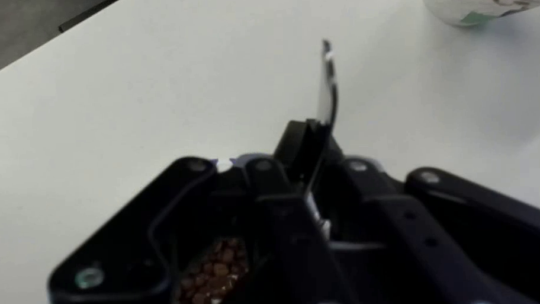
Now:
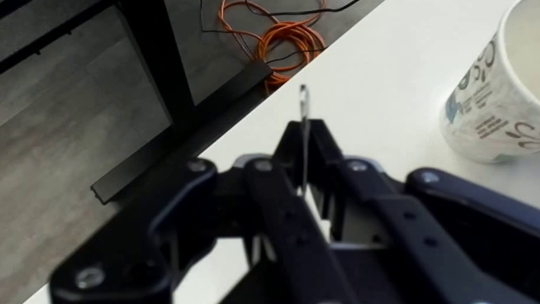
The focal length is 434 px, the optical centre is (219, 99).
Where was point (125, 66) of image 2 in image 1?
out of view
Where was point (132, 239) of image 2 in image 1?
on the gripper
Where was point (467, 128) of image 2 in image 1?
out of view
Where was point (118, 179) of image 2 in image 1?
hidden
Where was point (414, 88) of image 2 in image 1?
out of view
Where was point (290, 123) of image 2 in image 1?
on the gripper
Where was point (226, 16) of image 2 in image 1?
out of view
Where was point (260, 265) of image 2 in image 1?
on the gripper
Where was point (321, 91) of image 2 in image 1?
out of view
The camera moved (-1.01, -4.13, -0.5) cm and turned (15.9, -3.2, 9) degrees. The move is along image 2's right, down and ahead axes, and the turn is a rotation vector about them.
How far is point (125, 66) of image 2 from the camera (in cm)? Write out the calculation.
Match in image 1: out of view, so can't triangulate
Depth by eye ≈ 136.8 cm
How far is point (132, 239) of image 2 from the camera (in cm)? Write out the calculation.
Match in image 1: it moves with the camera, so can't triangulate
Depth by eye ≈ 9.5 cm
